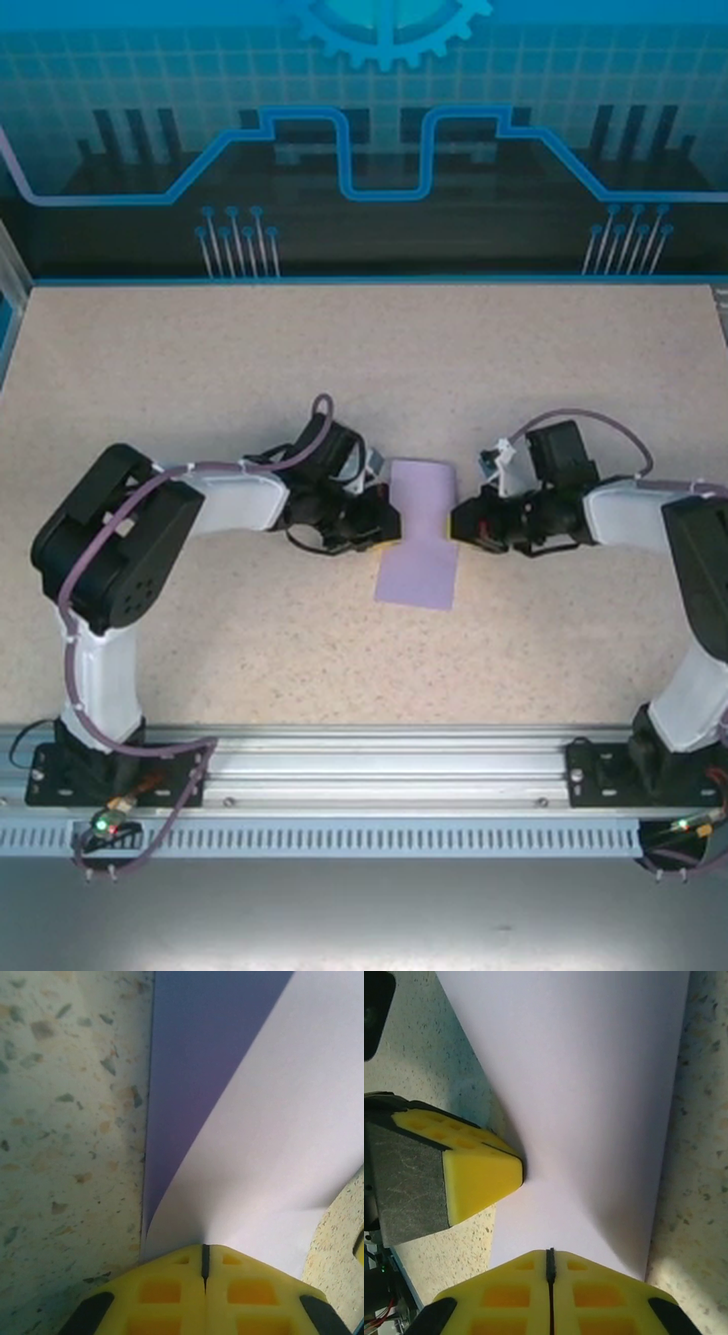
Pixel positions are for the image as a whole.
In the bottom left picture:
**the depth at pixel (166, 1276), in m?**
0.070 m

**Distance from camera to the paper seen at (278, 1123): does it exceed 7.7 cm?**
yes

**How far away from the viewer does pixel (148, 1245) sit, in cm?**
7.9 cm

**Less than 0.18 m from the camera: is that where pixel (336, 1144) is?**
yes

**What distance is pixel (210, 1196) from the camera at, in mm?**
87 mm

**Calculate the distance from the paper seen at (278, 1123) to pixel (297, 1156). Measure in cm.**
2.3 cm

